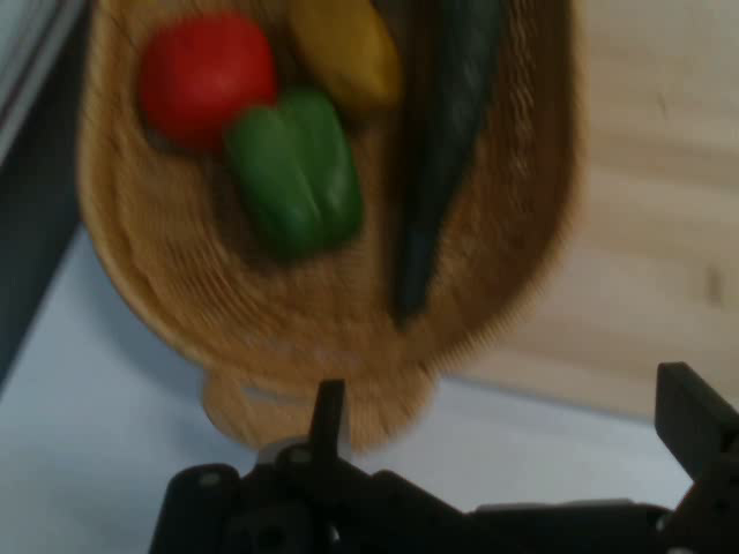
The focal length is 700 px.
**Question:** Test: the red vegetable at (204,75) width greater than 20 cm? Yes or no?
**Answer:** No

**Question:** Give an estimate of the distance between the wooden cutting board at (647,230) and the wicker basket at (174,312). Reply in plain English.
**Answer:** Approximately 27.4 cm.

